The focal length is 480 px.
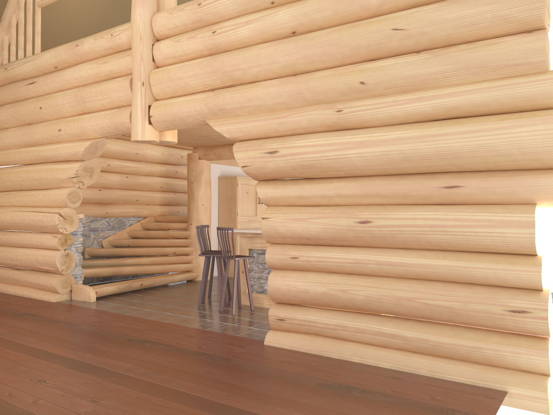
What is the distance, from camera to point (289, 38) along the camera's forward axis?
223 inches

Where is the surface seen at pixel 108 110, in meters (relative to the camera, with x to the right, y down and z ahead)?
(-2.66, -1.54, 7.60)

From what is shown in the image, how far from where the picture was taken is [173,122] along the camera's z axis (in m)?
6.76

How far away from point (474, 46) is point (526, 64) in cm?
50

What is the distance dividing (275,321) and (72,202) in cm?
468

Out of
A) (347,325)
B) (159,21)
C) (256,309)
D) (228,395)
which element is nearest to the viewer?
(228,395)

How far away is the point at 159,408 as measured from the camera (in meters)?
3.79

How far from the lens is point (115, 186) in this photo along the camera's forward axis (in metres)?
10.7

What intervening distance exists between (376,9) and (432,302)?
3.11m

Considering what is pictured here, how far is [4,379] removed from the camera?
444 cm

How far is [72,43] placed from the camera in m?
8.16

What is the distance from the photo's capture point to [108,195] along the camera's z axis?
10.5 meters

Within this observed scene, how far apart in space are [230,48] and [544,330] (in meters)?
4.81

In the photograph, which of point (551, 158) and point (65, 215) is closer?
point (551, 158)

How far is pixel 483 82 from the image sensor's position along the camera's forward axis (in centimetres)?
445

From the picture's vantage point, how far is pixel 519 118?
4212mm

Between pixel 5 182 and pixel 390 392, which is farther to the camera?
pixel 5 182

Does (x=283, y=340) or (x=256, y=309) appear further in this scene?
(x=256, y=309)

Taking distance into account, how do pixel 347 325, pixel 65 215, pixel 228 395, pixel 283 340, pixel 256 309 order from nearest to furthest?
pixel 228 395
pixel 347 325
pixel 283 340
pixel 256 309
pixel 65 215

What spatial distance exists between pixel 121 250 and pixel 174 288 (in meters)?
1.54

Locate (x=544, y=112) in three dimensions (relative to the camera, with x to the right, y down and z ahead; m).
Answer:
(2.31, -0.82, 4.13)

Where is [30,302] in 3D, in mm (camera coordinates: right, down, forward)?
(-4186, 1622, 8150)

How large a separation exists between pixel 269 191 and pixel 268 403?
2.63 meters
